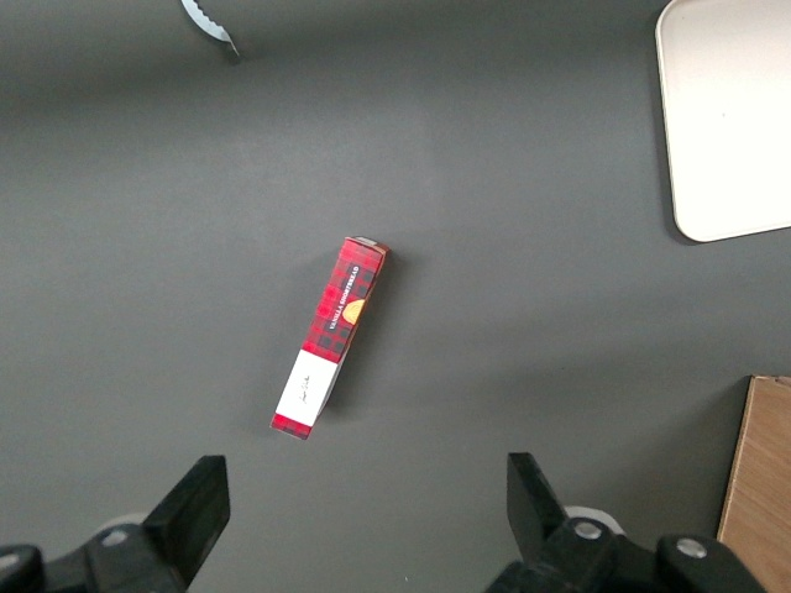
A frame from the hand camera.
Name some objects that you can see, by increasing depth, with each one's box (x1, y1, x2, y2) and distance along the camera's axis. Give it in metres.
red plaid box: [271, 237, 389, 440], 0.492 m
serrated metal blade: [180, 0, 239, 56], 0.515 m
white tray: [656, 0, 791, 241], 0.521 m

